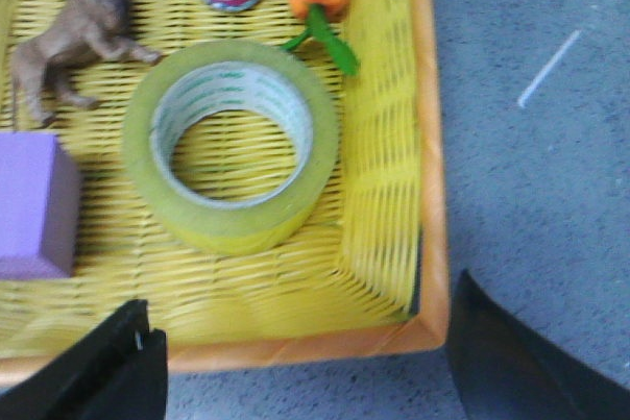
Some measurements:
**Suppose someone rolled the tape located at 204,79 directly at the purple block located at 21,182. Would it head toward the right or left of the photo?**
left

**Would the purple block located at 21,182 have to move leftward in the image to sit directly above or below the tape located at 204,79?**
no

